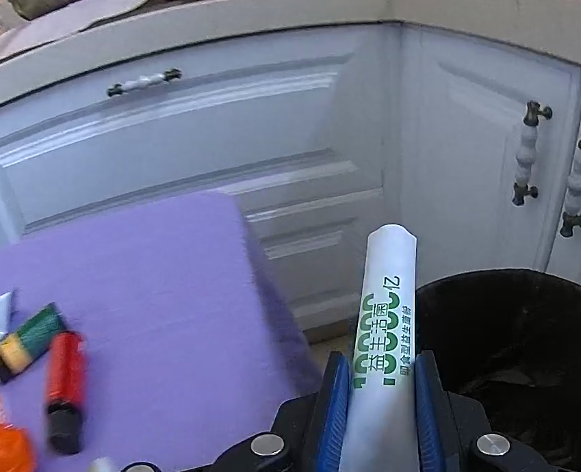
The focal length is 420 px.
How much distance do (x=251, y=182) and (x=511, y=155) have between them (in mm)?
432

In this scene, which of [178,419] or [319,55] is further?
[319,55]

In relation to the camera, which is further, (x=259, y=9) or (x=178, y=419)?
(x=259, y=9)

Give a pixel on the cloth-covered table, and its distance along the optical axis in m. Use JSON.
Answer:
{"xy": [163, 299], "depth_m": 0.267}

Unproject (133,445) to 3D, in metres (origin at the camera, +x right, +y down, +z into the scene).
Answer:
(-0.080, 0.096, 0.175)

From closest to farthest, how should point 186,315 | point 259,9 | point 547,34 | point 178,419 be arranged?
point 178,419, point 186,315, point 547,34, point 259,9

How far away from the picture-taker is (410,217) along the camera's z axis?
0.76m

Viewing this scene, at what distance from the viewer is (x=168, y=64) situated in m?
0.59

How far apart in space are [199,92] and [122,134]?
140 millimetres

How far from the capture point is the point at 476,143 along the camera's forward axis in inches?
19.76

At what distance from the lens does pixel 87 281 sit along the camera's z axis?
29.6 centimetres

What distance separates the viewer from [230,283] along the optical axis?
0.888ft

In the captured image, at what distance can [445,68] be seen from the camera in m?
0.53

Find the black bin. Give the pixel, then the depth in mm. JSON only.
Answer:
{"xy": [560, 367], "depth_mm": 338}

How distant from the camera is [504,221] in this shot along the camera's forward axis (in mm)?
473

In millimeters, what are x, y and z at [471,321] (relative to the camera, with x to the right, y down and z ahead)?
(163, 78, 355)

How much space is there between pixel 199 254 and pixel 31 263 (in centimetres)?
17.5

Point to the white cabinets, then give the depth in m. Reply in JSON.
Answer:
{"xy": [176, 162], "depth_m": 0.674}

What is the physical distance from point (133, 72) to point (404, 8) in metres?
0.42

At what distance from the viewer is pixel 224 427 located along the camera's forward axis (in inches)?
7.06
